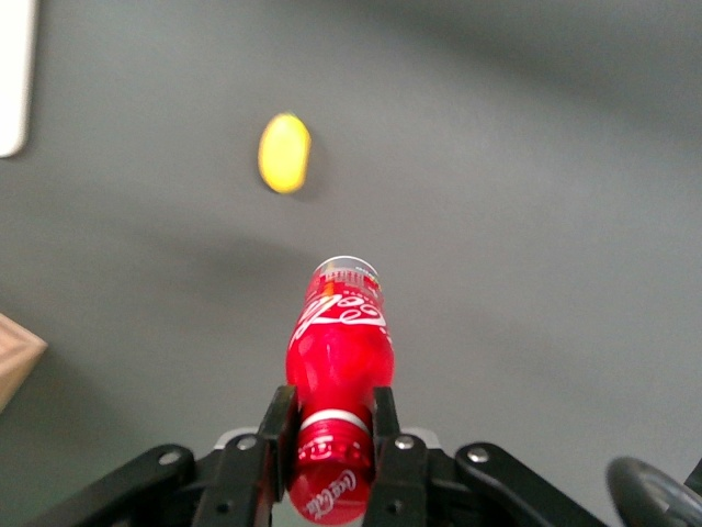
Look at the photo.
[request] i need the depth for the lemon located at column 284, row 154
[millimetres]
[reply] 462
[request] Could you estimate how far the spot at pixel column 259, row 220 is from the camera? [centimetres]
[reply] 51.5
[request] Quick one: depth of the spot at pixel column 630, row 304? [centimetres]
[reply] 55.1
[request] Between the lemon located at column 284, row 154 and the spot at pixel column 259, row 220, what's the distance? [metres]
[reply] 0.094
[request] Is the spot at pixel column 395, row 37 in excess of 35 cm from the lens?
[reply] yes
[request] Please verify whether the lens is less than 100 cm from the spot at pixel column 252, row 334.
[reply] yes
